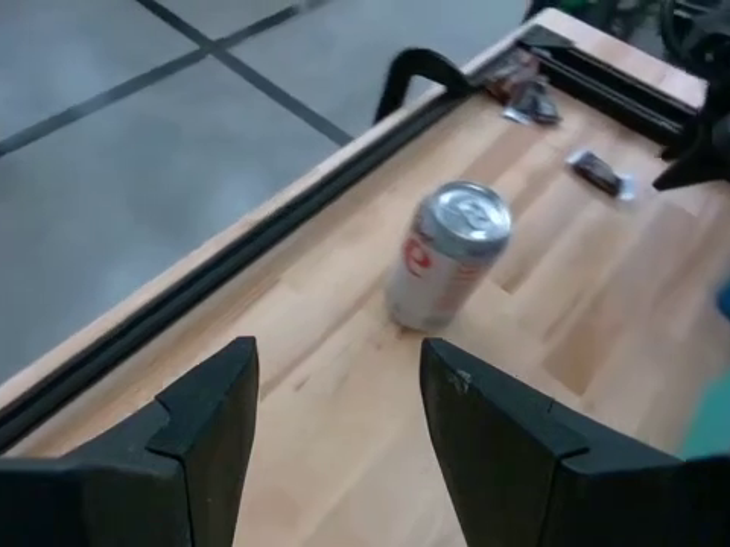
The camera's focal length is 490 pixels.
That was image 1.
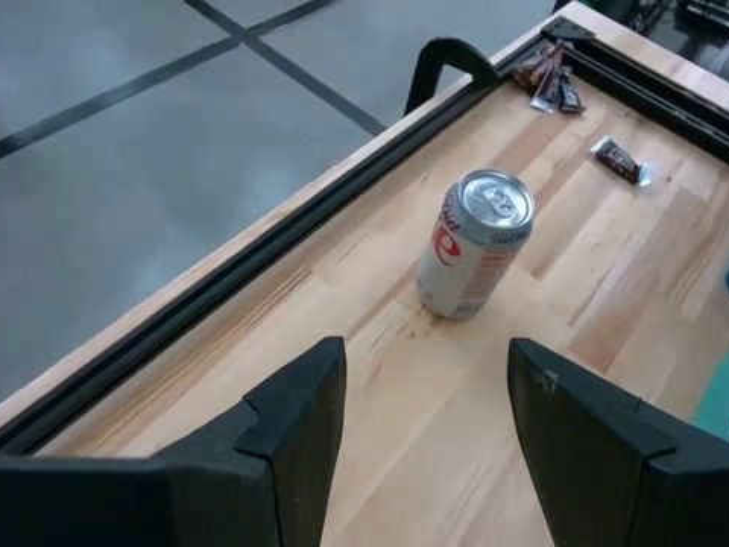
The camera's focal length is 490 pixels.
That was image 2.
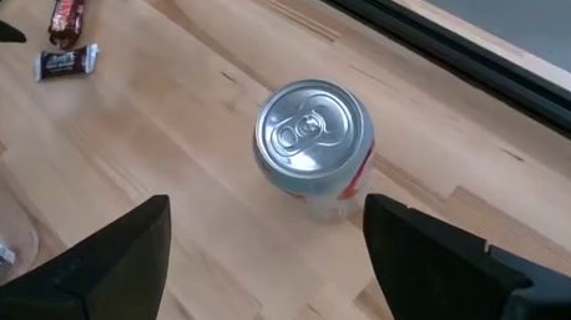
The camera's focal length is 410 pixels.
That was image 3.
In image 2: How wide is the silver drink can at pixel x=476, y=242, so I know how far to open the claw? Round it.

0.06 m

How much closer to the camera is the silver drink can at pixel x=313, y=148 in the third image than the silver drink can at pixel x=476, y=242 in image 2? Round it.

0.13 m

